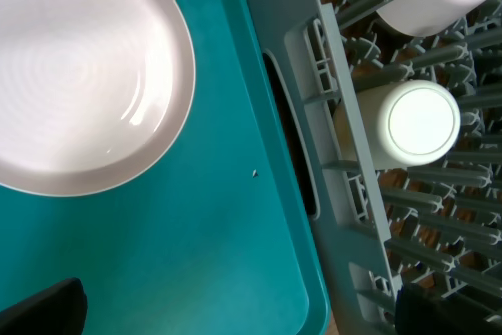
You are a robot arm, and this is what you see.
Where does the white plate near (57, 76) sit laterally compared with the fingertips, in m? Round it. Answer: Left: 0.14 m.
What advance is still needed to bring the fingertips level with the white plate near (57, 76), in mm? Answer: 179 mm.
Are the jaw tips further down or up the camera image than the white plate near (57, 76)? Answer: Down.
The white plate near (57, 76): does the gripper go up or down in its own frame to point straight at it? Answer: Up.
